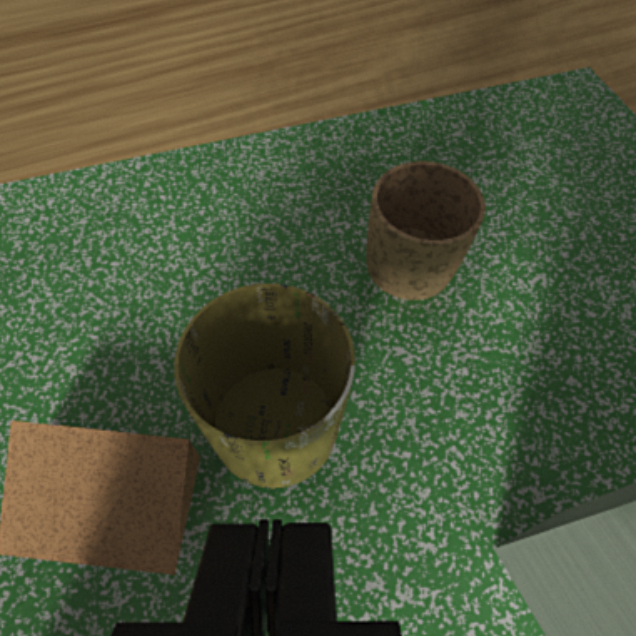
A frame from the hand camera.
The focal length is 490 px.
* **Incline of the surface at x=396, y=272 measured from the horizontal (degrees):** 86
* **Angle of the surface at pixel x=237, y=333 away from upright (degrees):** 2
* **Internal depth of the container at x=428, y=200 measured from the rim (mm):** 42
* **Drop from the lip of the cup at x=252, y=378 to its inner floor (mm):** 64
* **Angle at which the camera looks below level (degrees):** 58
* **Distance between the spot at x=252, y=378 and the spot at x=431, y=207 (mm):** 127
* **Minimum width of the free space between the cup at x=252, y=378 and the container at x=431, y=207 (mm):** 59
